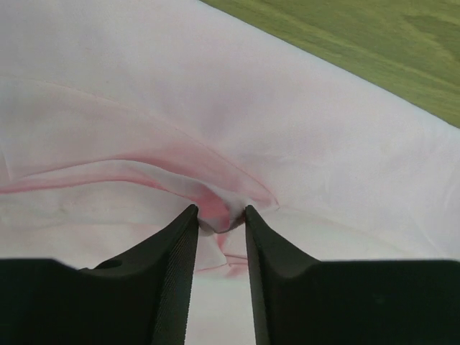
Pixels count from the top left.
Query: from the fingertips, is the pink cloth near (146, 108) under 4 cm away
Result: No.
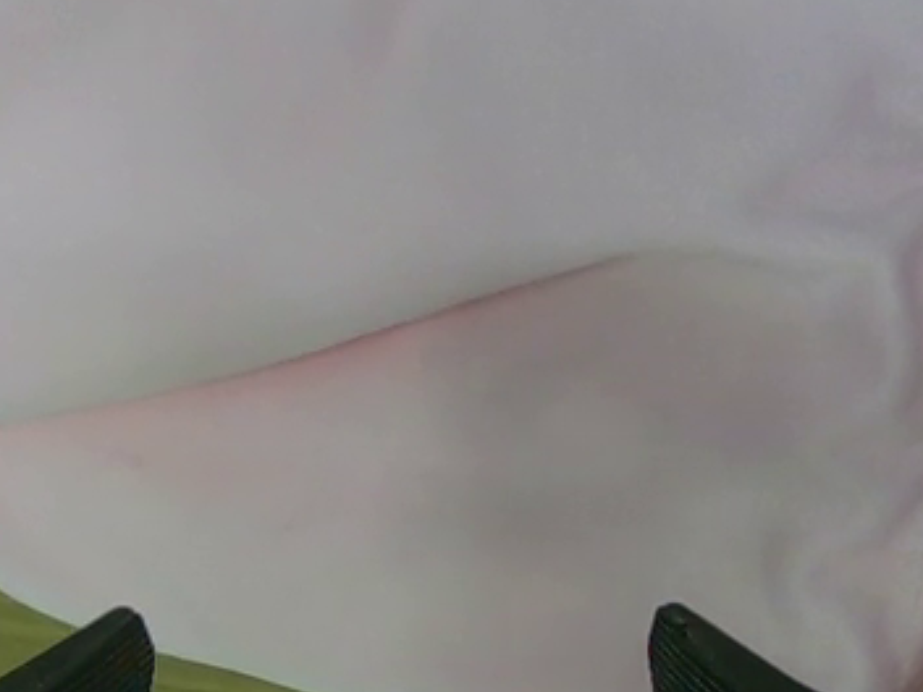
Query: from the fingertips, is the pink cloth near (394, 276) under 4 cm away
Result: No.
